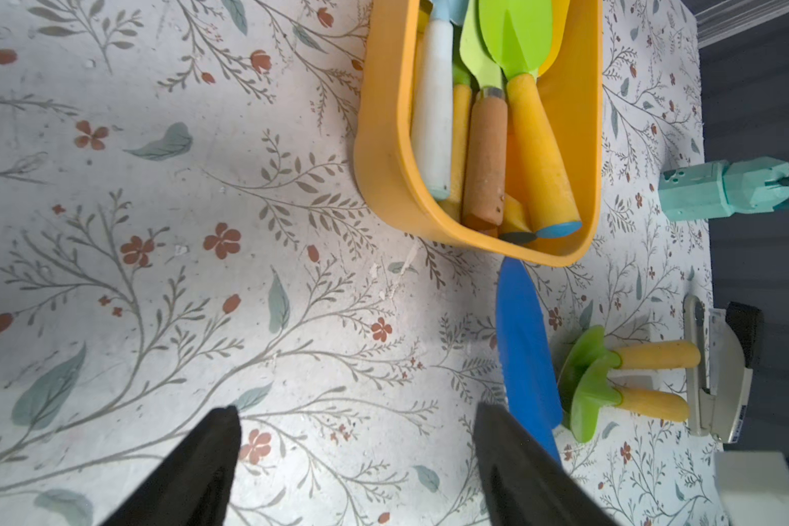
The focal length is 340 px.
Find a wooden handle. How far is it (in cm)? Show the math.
Pixel: (483, 198)
Edges: (467, 157), (505, 160)
Apparent span = √((505 − 467)² + (160 − 157)²) = 38 px
Physical span ≈ 2.2 cm
Distance = focal length × physical span ÷ apparent span = 340 × 2.2 ÷ 38 = 19.7 cm
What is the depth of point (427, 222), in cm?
16.0
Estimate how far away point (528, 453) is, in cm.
7.3
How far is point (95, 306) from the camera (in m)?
0.140
